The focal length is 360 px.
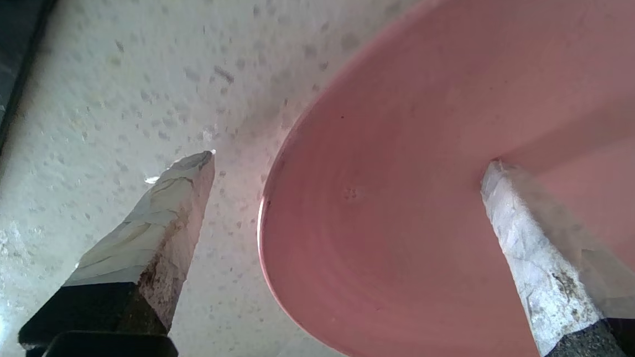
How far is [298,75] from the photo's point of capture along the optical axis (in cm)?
11.0

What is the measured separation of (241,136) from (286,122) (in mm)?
17

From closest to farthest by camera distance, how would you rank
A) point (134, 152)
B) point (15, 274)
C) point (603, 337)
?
point (603, 337), point (134, 152), point (15, 274)

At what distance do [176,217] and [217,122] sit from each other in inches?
1.61

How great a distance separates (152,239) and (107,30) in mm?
64

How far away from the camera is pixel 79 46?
0.11 m

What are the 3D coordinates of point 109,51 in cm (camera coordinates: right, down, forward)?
(-6.2, -3.8, 10.7)

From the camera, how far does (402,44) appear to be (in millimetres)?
103

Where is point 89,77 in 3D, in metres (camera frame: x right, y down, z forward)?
(-0.072, -0.032, 0.113)

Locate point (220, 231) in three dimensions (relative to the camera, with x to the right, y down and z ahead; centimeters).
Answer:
(-4.2, 2.3, 15.5)

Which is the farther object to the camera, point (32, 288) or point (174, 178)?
point (32, 288)

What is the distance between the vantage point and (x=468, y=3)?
9.6 cm

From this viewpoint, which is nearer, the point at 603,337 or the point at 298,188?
the point at 603,337

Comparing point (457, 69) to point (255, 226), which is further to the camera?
point (255, 226)

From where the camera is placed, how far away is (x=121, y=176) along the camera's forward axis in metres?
0.14

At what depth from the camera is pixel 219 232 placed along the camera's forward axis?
0.16m

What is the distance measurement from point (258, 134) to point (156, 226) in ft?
0.16

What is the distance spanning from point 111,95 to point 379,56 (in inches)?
3.39

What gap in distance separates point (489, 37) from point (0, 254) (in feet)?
0.77

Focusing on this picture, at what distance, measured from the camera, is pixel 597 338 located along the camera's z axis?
0.07 m

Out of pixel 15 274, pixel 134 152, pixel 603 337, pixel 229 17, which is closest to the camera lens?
pixel 603 337

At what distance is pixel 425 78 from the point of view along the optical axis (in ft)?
0.35

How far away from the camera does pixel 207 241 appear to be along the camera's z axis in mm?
161
